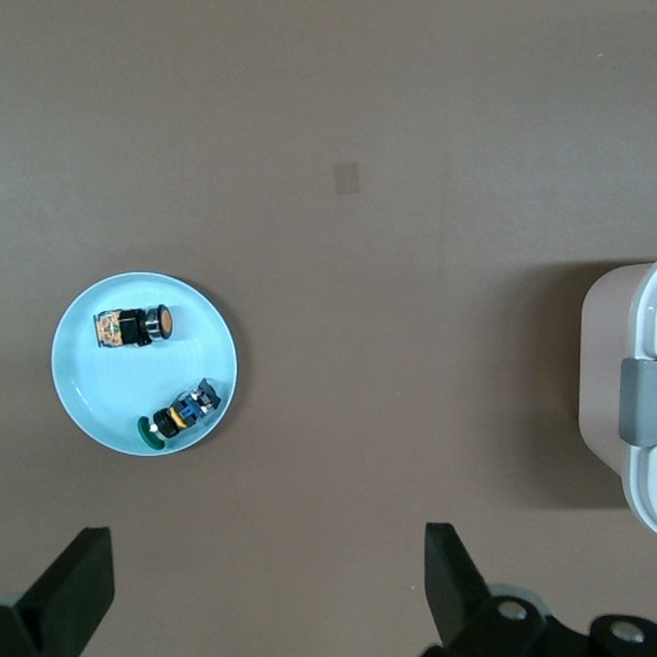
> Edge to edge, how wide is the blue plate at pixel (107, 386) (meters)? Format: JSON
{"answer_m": 0.187}
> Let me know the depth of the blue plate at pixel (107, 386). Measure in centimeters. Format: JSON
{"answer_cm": 54.8}
